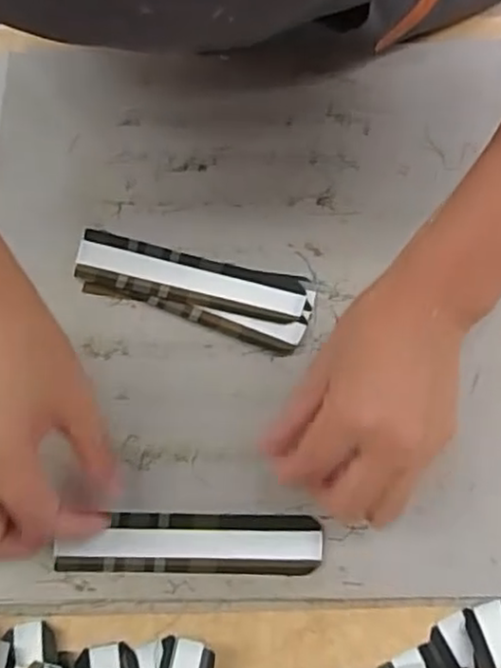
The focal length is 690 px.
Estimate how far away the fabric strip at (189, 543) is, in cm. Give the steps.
Edge pixels: (59, 544), (323, 548)
Actual span ≈ 14.3 cm
Span in the image = √((323 - 59)² + (548 - 544)²) = 264 px
Depth = focal length × actual span / span in the image = 690 × 14.3 / 264 = 37.4 cm
